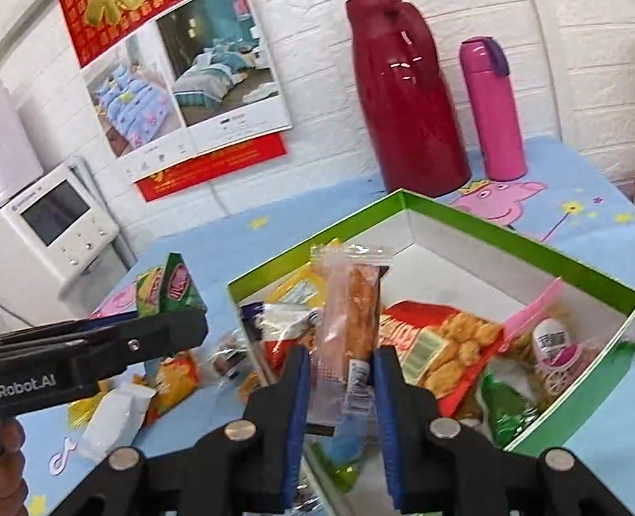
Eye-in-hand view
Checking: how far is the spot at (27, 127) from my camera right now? 733 millimeters
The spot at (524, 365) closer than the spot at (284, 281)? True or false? True
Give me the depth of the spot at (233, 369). 324 millimeters
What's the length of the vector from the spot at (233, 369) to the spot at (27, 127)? 904 millimeters
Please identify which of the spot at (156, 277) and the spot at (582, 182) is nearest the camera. The spot at (156, 277)
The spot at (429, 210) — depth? 362 millimeters
